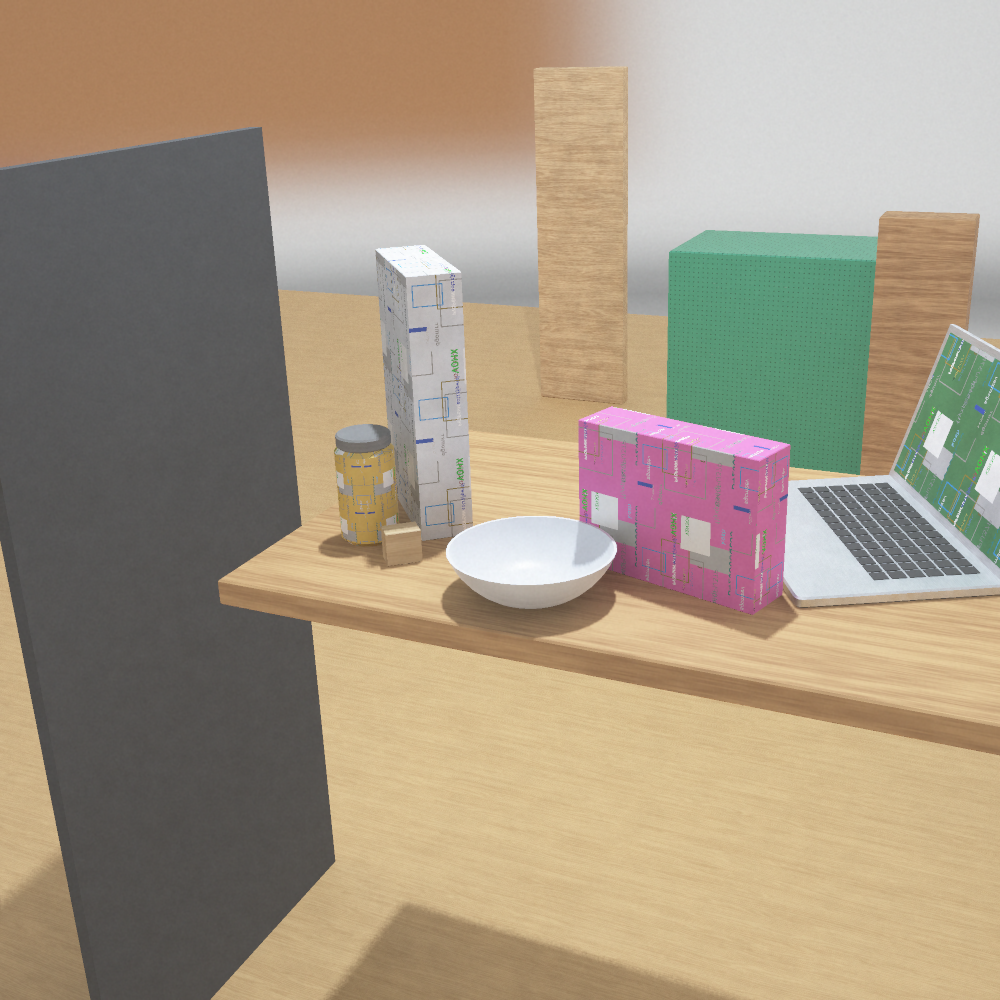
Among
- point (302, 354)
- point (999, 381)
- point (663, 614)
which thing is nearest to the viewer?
point (663, 614)

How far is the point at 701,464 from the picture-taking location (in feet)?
4.010

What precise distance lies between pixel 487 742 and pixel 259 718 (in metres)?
0.740

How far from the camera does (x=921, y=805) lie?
7.729 feet

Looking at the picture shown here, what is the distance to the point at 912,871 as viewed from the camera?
7.152 feet

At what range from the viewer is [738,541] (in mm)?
1220

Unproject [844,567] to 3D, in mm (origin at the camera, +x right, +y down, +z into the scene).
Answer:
(359, 70, 1304)

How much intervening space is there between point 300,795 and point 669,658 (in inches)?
44.79

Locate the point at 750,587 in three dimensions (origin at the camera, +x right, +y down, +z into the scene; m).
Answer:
(0.246, 0.086, 1.227)

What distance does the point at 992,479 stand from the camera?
1319mm

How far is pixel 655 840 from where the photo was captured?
2.285m

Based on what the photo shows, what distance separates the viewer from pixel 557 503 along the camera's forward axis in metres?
1.531

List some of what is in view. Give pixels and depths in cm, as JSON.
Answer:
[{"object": "box", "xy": [426, 387], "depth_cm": 137.4}, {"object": "jar", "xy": [365, 483], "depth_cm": 139.3}]

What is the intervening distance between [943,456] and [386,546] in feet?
2.105

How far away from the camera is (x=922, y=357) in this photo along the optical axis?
3.556 meters

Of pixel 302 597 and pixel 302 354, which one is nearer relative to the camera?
pixel 302 597

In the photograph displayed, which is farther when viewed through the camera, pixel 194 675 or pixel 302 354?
pixel 302 354

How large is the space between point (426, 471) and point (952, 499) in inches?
23.07
